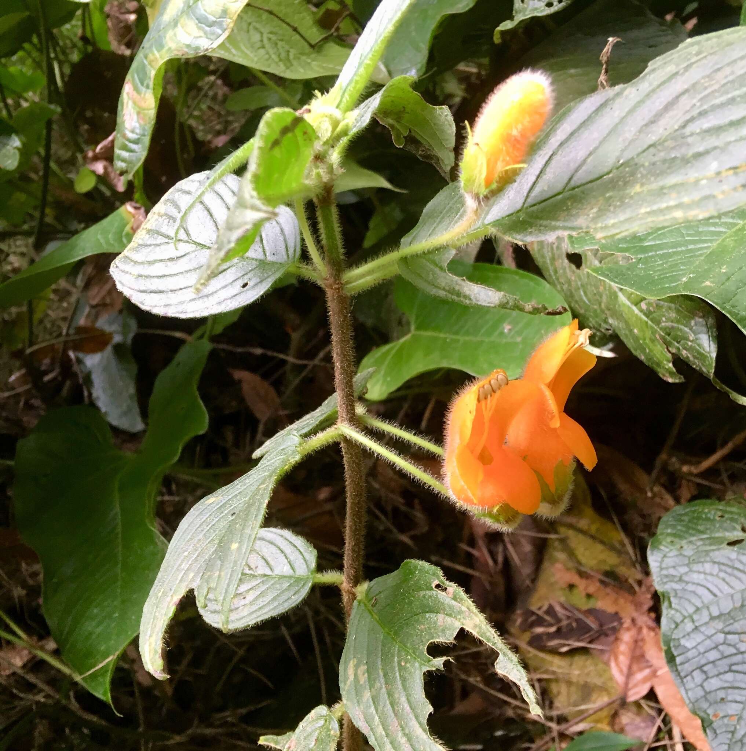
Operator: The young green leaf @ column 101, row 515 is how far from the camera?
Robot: 20.8 centimetres
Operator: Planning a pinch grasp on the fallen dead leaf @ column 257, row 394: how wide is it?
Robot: 1.0 centimetres
